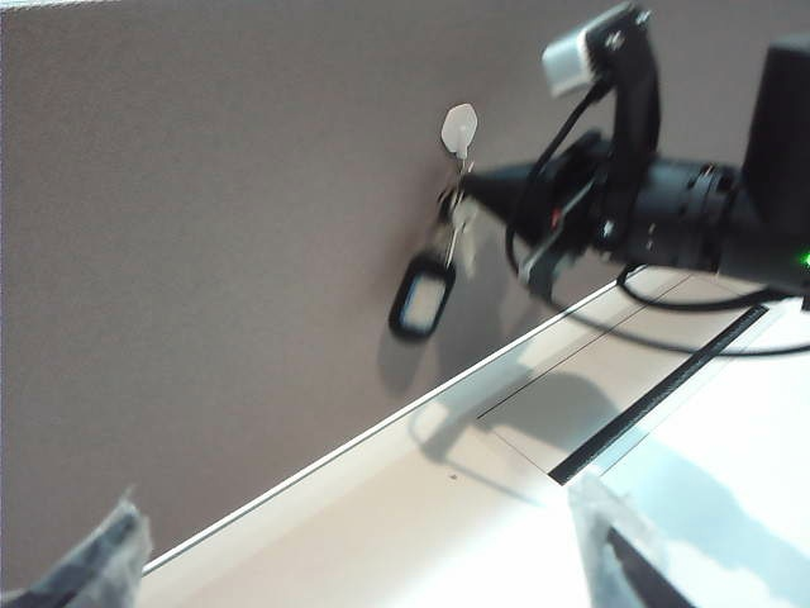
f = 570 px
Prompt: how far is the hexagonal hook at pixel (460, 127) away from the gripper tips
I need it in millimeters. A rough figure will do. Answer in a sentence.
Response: From the end effector fingertips to the hexagonal hook at pixel (460, 127) it is 325 mm.

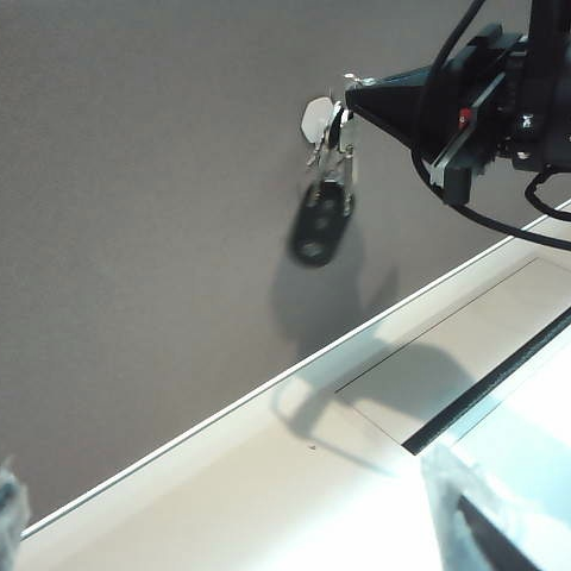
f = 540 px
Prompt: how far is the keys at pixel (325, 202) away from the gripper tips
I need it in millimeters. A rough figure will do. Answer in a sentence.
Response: From the end effector fingertips to the keys at pixel (325, 202) it is 349 mm.

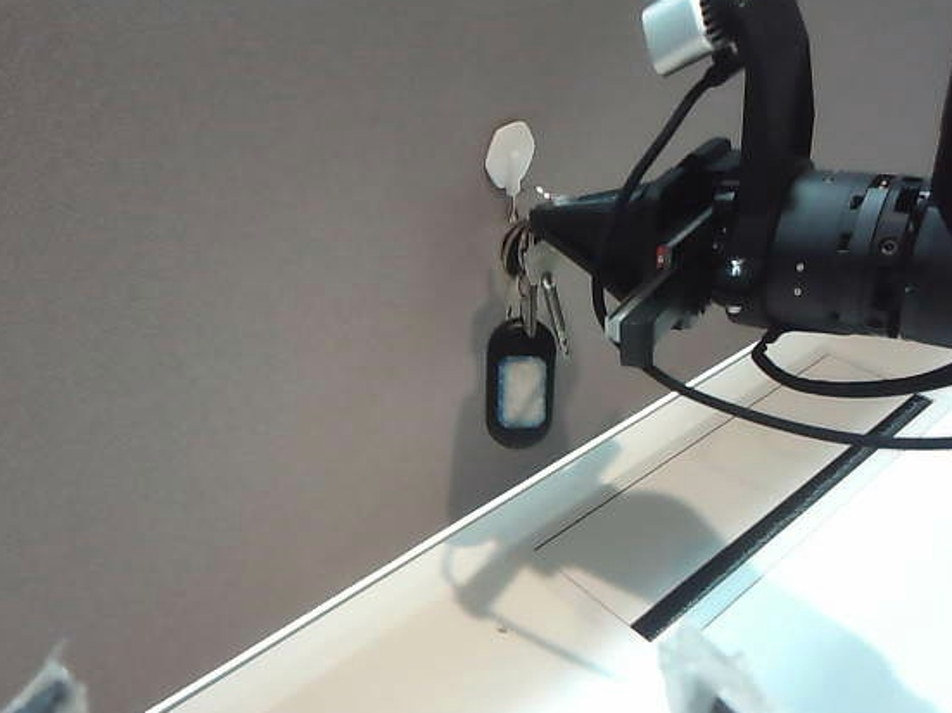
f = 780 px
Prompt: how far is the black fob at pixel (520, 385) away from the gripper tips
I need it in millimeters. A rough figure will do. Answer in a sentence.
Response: From the end effector fingertips to the black fob at pixel (520, 385) it is 353 mm.

